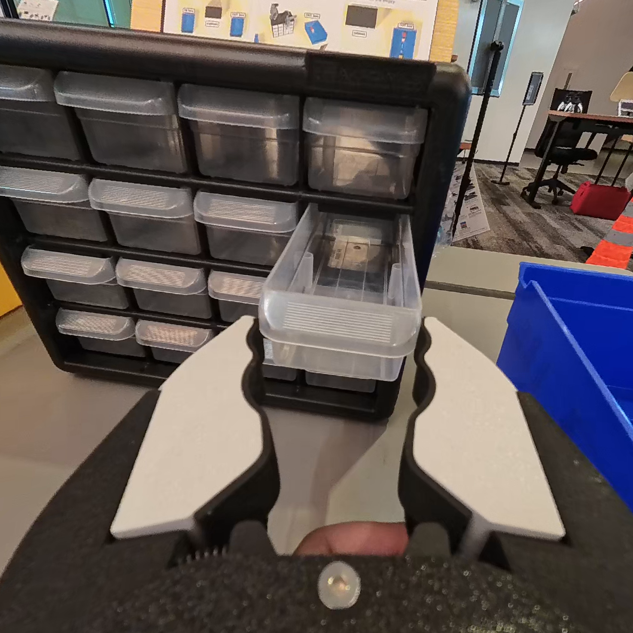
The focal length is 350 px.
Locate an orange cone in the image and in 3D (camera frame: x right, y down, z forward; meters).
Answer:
(626,223), at (1.357, -0.395, 1.446)

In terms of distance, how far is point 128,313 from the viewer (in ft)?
0.840

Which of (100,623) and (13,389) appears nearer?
(100,623)

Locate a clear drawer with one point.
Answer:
(339,290)

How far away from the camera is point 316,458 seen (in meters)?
0.230

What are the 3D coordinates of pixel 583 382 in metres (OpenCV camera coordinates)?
(0.138, 0.035, 0.165)

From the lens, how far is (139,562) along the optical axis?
54 millimetres

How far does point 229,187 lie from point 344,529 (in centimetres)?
20.2

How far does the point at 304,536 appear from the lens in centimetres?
18.4

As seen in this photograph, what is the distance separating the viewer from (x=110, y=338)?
25.6cm

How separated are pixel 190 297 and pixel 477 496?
0.218 meters

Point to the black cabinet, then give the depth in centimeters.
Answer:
(443, 148), 15.6 centimeters

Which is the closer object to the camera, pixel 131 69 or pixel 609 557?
pixel 609 557

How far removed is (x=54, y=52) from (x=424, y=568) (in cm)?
23.5

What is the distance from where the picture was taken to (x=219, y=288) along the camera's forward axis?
221 mm

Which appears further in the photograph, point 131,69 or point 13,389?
point 13,389

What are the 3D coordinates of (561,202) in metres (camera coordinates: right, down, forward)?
(2.905, -1.321, 4.004)

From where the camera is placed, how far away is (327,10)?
1.265 ft

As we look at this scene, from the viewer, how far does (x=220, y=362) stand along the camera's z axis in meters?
0.101

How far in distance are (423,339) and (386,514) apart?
0.456 feet
